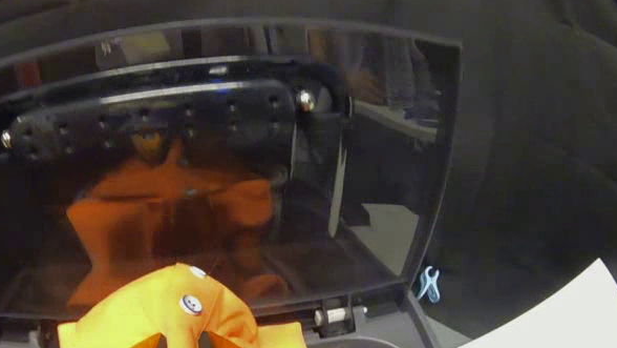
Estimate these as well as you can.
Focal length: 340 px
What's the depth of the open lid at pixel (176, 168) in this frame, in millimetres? 168 mm
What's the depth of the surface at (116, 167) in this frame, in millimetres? 155 mm
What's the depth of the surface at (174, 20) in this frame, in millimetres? 561 mm
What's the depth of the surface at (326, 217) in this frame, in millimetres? 228 mm
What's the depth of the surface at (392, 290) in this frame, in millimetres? 287 mm
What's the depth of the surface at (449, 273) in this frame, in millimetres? 1188 mm
